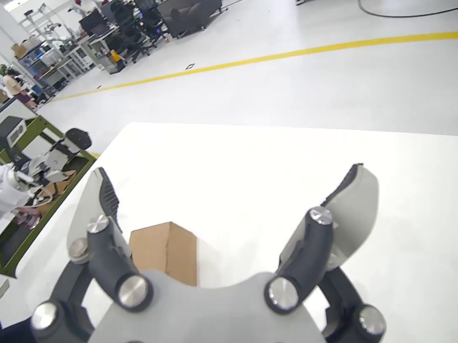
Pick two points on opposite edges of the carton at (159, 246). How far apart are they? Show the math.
Real size ≈ 11.5 cm
Opposite edges: (130, 237), (196, 258)
Size in pixels = √((196 - 130)² + (258 - 237)²) = 69 px
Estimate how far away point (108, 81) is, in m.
3.77
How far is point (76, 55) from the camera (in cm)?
475.8
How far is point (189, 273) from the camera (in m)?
0.31
